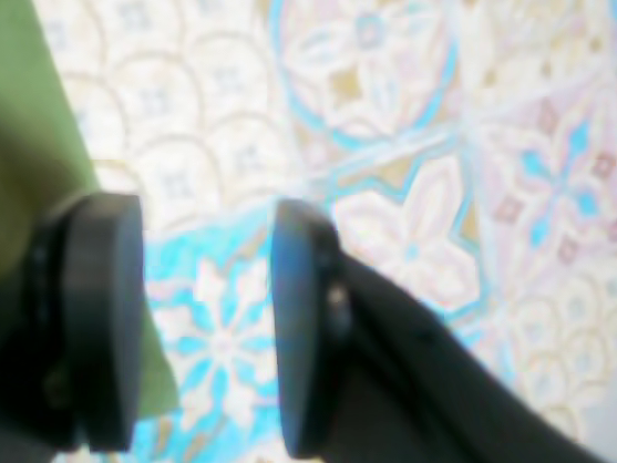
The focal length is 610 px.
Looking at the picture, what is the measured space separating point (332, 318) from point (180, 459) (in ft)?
0.509

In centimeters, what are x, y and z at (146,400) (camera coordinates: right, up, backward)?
(-5.8, -6.1, -20.8)

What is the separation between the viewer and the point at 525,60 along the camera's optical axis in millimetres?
294

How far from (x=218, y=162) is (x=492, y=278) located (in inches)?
5.61

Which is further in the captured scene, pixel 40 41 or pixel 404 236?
pixel 404 236

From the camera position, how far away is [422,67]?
0.264 metres

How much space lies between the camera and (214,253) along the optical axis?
218mm

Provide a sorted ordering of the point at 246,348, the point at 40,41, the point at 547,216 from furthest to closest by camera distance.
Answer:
the point at 547,216 → the point at 246,348 → the point at 40,41

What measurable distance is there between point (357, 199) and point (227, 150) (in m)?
0.059

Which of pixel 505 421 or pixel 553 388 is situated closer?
pixel 505 421

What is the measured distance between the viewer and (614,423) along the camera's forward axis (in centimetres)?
34.5

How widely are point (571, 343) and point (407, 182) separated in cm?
13.0

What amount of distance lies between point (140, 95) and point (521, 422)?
16.9cm

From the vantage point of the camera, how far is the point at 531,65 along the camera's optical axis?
0.971ft

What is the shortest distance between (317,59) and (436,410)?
189mm

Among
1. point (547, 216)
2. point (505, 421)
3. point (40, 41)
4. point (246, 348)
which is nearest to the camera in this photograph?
point (505, 421)

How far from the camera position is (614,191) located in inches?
13.03

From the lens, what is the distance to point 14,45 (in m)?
0.175

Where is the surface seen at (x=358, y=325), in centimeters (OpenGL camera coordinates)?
(0.7, -1.3, -8.7)

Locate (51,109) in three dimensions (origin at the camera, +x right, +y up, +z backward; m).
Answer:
(-0.081, 0.039, -0.183)

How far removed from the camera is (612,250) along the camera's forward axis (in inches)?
13.13

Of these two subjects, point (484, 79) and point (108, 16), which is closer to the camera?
point (108, 16)

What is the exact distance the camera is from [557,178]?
1.015 feet
